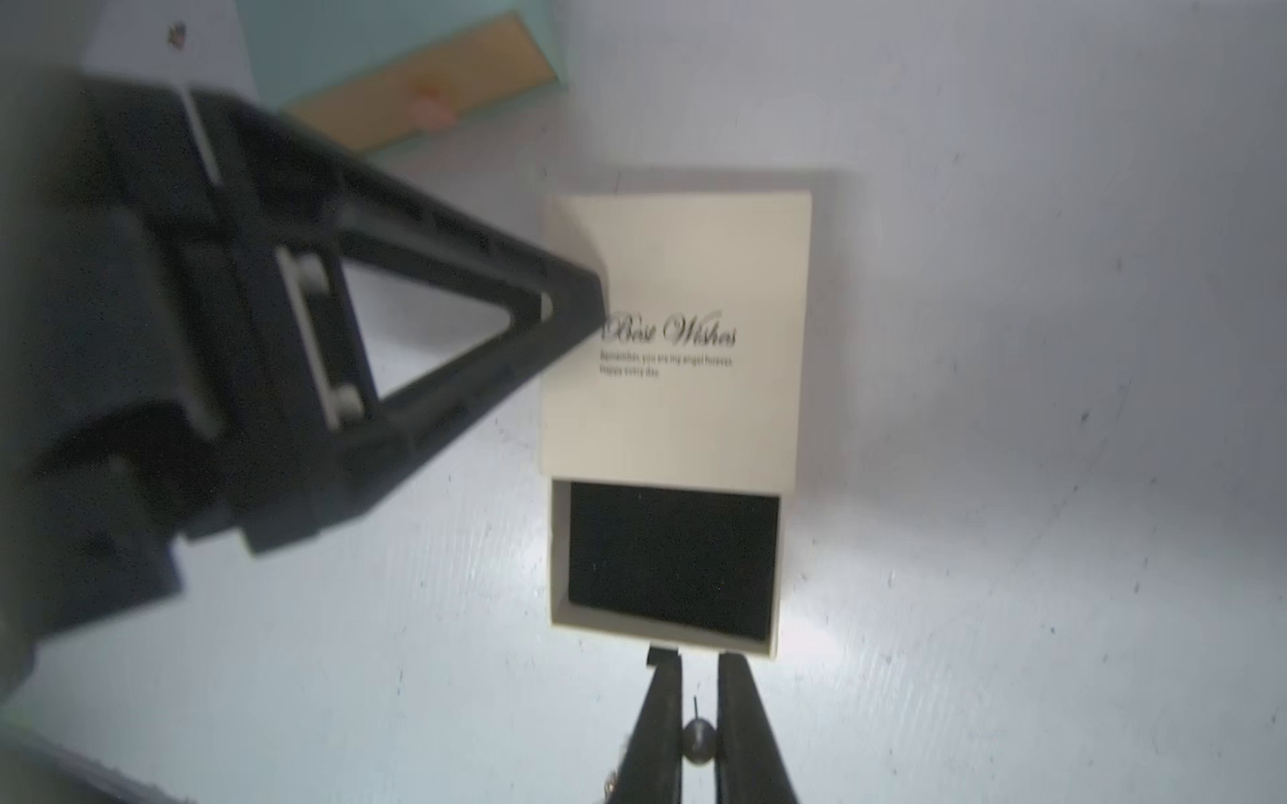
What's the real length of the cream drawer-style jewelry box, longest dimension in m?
0.131 m

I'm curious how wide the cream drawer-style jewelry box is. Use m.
0.076 m

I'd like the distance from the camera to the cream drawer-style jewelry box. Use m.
0.130 m

